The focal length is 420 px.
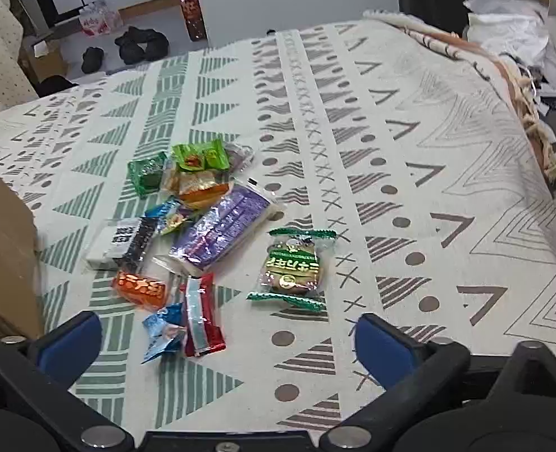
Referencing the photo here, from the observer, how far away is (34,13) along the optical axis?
2757mm

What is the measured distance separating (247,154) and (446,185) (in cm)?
22.4

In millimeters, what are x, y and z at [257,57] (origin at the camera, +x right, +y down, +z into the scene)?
(-30, -290, 681)

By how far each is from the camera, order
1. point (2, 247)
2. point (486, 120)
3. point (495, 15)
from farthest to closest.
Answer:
point (495, 15)
point (486, 120)
point (2, 247)

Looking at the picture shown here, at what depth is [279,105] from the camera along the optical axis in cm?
56.0

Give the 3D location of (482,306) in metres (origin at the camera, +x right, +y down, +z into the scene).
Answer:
(0.165, 0.064, 0.304)

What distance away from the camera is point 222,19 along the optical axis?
62.68 inches

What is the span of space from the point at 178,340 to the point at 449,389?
26.9 cm

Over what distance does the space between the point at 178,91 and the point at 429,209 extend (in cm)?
45.7

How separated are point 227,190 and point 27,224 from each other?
23.0 centimetres

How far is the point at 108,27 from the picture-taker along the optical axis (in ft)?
7.597

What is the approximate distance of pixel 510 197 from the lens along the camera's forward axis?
0.351 m

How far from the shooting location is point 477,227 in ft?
1.150

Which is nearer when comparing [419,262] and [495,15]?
[419,262]

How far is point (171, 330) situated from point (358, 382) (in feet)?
0.486

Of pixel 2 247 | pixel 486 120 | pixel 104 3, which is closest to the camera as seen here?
pixel 2 247

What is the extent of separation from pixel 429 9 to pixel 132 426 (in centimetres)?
76.1

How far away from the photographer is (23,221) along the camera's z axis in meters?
0.399

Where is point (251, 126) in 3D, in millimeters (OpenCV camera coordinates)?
(-34, -130, 538)

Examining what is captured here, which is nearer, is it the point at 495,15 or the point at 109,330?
the point at 109,330

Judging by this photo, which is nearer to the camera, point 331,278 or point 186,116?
point 331,278

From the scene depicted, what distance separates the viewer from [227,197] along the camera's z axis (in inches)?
15.71

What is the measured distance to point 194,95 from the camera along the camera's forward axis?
629 mm
